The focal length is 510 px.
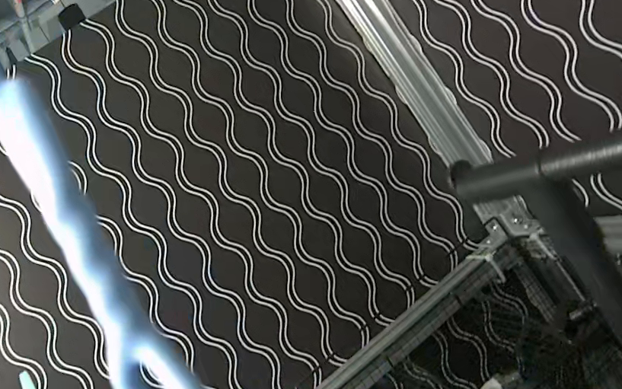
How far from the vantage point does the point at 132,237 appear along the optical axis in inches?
23.51

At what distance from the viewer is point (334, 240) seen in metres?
0.717

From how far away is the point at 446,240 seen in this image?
0.790 meters

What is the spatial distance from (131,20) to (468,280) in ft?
1.800

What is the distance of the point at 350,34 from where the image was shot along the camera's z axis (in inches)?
29.90

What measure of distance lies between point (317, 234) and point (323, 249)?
2.0 centimetres

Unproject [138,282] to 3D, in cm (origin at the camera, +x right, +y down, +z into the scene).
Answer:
(-21.1, 10.0, 59.5)

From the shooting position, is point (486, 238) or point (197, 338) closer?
point (197, 338)

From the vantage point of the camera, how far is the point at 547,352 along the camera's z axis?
0.714 meters

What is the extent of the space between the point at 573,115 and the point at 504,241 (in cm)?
18.4

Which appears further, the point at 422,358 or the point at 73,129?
the point at 422,358

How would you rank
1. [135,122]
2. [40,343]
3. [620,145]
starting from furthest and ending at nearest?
[135,122], [40,343], [620,145]

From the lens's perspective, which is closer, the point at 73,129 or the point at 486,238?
the point at 73,129

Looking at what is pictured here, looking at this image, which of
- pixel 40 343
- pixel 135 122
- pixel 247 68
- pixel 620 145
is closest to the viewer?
pixel 620 145

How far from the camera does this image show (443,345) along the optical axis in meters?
0.764

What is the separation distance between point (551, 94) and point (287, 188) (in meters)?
0.303

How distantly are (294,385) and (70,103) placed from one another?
438mm

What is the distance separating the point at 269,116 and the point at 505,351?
421 mm

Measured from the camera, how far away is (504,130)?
742 millimetres

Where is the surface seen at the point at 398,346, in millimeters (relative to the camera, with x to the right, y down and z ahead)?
(97, 178, 701)

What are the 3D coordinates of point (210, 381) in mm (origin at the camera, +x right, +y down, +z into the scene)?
(-127, 216, 626)

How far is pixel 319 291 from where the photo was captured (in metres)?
0.701

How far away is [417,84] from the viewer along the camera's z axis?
764 mm
